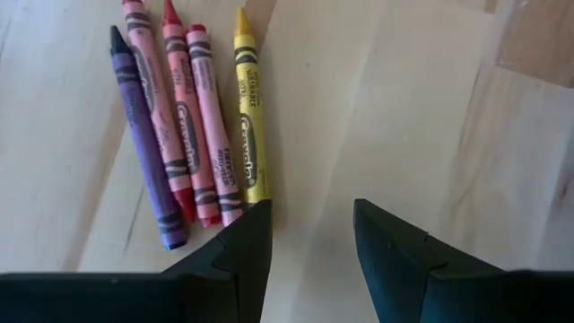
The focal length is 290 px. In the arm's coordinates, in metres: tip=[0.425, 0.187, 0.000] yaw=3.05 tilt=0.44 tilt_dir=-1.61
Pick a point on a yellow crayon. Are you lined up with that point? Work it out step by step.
Yellow crayon: at (256, 178)
Going straight down, the gripper lands at: (314, 213)
Gap right in the image ≈ -0.023 m
Gap up in the image ≈ 0.014 m
Image right, in the arm's axes = (cos(yaw), sin(yaw)) = (cos(3.05), sin(3.05)) = (-0.996, 0.091)
Image up, in the arm's axes = (-sin(yaw), cos(yaw)) = (-0.091, -0.996)
Move = gap right · image right + gap up · image up = -0.023 · (-0.996, 0.091) + 0.014 · (-0.091, -0.996) = (0.022, -0.016) m
Target = tip + move = (0.425, 0.187) + (0.022, -0.016) = (0.447, 0.171) m
Length of the move = √(0.022² + (-0.016)²) = 0.027 m
Lined up (within 0.02 m)? 0.027 ≥ 0.02, so no
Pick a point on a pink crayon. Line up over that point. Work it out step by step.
Pink crayon: at (198, 40)
Going straight down, the gripper lands at: (314, 213)
Gap right in the image ≈ -0.045 m
Gap up in the image ≈ 0.067 m
Image right, in the arm's axes = (cos(yaw), sin(yaw)) = (cos(3.05), sin(3.05)) = (-0.996, 0.091)
Image up, in the arm's axes = (-sin(yaw), cos(yaw)) = (-0.091, -0.996)
Move = gap right · image right + gap up · image up = -0.045 · (-0.996, 0.091) + 0.067 · (-0.091, -0.996) = (0.039, -0.071) m
Target = tip + move = (0.425, 0.187) + (0.039, -0.071) = (0.464, 0.116) m
Length of the move = √(0.039² + (-0.071)²) = 0.081 m
Lined up to begin with (within 0.02 m)? 0.081 ≥ 0.02, so no
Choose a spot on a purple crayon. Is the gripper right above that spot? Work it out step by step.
Purple crayon: at (164, 203)
Going straight down, the gripper lands at: (314, 213)
Gap right in the image ≈ -0.058 m
Gap up in the image ≈ 0.005 m
Image right, in the arm's axes = (cos(yaw), sin(yaw)) = (cos(3.05), sin(3.05)) = (-0.996, 0.091)
Image up, in the arm's axes = (-sin(yaw), cos(yaw)) = (-0.091, -0.996)
Move = gap right · image right + gap up · image up = -0.058 · (-0.996, 0.091) + 0.005 · (-0.091, -0.996) = (0.057, -0.010) m
Target = tip + move = (0.425, 0.187) + (0.057, -0.010) = (0.482, 0.177) m
Length of the move = √(0.057² + (-0.010)²) = 0.058 m
Lined up (within 0.02 m)? 0.058 ≥ 0.02, so no
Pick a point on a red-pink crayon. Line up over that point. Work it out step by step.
Red-pink crayon: at (138, 21)
Going straight down, the gripper lands at: (314, 213)
Gap right in the image ≈ -0.069 m
Gap up in the image ≈ 0.076 m
Image right, in the arm's axes = (cos(yaw), sin(yaw)) = (cos(3.05), sin(3.05)) = (-0.996, 0.091)
Image up, in the arm's axes = (-sin(yaw), cos(yaw)) = (-0.091, -0.996)
Move = gap right · image right + gap up · image up = -0.069 · (-0.996, 0.091) + 0.076 · (-0.091, -0.996) = (0.062, -0.082) m
Target = tip + move = (0.425, 0.187) + (0.062, -0.082) = (0.487, 0.105) m
Length of the move = √(0.062² + (-0.082)²) = 0.103 m
Lined up to begin with (within 0.02 m)? 0.103 ≥ 0.02, so no
